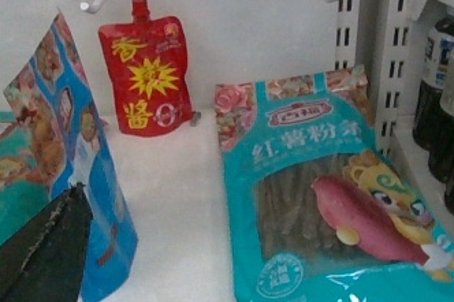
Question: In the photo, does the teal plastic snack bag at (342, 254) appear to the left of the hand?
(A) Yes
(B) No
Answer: B

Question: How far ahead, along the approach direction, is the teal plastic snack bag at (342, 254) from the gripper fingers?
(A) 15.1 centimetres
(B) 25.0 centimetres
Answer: B

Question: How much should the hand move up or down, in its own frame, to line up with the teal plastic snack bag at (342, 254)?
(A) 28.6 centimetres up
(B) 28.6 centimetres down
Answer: B

